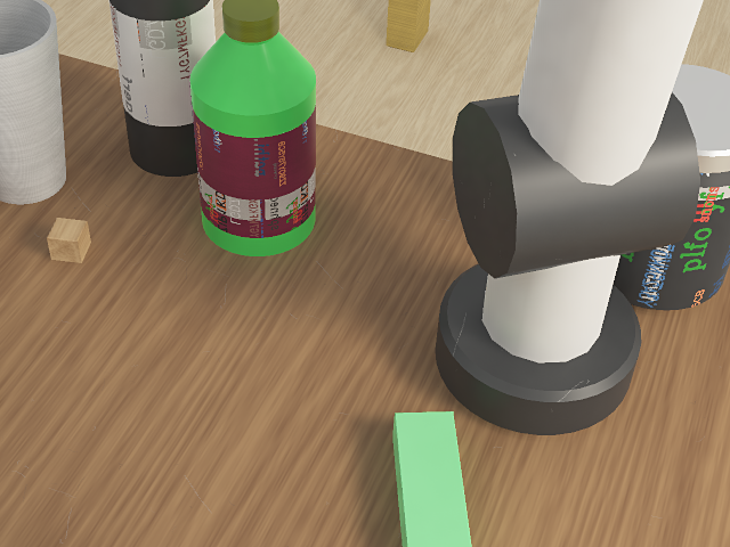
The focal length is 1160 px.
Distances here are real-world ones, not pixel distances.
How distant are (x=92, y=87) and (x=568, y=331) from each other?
403mm

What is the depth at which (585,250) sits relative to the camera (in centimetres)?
52.7

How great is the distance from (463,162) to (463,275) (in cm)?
10.0

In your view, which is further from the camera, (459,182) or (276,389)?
(276,389)

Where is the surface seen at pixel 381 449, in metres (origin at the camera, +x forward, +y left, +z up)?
(0.595, -0.009, -0.090)

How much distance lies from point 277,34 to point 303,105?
40 millimetres

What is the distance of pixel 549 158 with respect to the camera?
19.79 inches

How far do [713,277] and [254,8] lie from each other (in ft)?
0.974

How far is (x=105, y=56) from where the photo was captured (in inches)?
96.99

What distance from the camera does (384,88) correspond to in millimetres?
2419

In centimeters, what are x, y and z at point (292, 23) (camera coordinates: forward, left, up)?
(258.2, 16.1, 55.6)

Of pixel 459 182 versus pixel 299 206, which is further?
pixel 299 206

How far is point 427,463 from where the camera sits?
56.5 centimetres

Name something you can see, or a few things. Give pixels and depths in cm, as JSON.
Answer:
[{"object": "cup", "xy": [10, 96], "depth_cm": 65.5}, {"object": "bottle", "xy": [254, 135], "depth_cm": 63.0}, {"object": "block", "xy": [69, 239], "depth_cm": 67.2}]

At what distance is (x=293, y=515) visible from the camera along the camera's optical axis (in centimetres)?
56.5

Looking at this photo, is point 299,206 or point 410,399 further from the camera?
point 299,206

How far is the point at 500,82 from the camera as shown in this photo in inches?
96.44

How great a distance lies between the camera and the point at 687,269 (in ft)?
2.107
